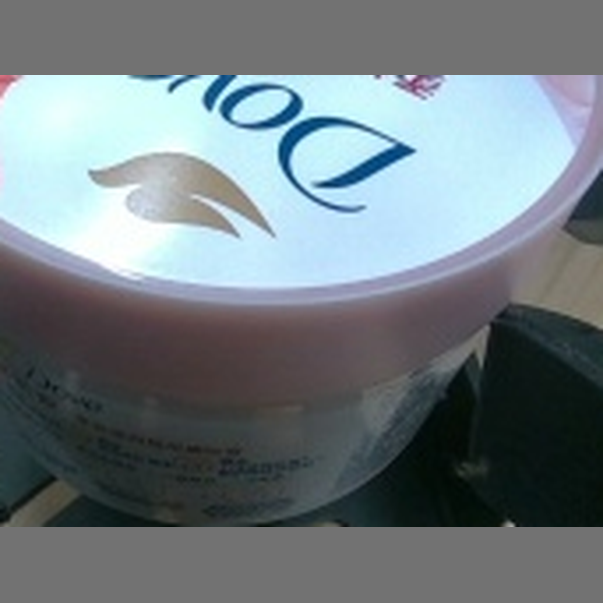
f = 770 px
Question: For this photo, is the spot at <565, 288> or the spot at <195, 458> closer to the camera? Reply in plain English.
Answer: Going with the spot at <195, 458>.

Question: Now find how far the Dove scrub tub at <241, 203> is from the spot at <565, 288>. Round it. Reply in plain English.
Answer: It's about 17 centimetres.

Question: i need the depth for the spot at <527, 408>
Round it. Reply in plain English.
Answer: The spot at <527, 408> sits about 8 centimetres away.

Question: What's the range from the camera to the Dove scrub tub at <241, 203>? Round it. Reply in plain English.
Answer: 7 centimetres from the camera.

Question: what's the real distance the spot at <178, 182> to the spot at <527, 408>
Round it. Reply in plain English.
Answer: approx 4 centimetres

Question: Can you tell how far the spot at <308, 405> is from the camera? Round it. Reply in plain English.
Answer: It's 8 centimetres away.

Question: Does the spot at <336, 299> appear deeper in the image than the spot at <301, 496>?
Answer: no

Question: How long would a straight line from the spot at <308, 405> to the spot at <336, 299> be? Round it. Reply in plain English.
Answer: My estimate is 2 centimetres.

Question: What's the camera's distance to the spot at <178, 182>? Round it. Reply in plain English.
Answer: The camera is 7 centimetres from the spot at <178, 182>.

